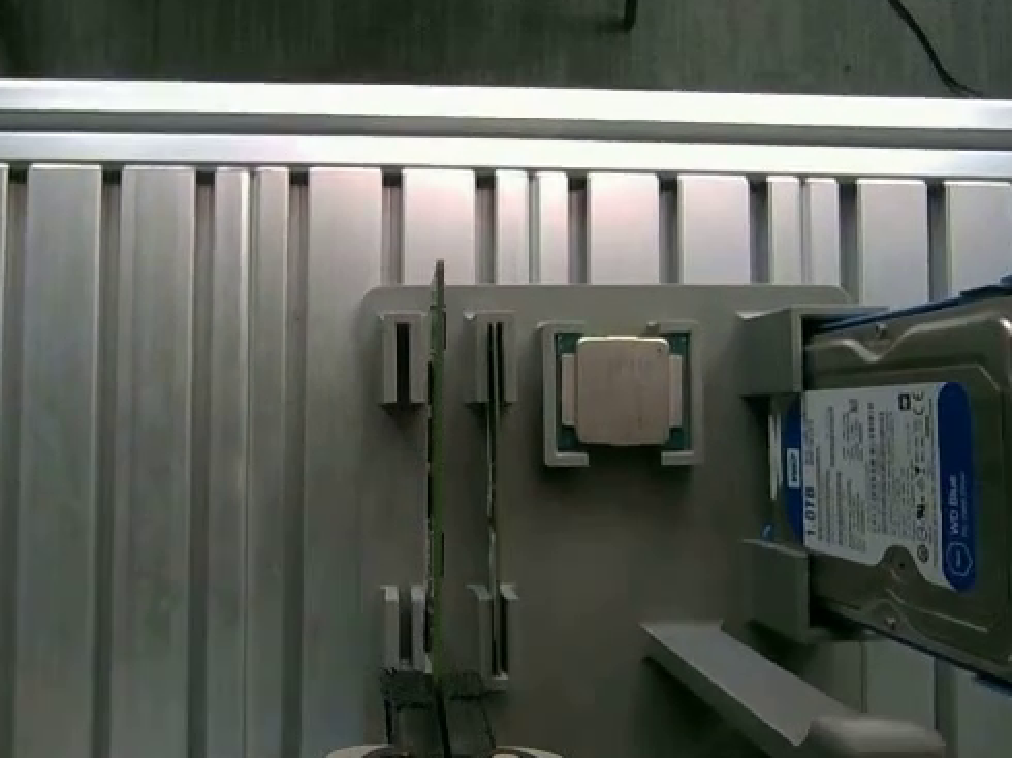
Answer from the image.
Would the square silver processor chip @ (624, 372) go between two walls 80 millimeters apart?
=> yes
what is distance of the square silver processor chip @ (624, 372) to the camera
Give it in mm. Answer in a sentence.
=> From the lens, the square silver processor chip @ (624, 372) is about 325 millimeters away.
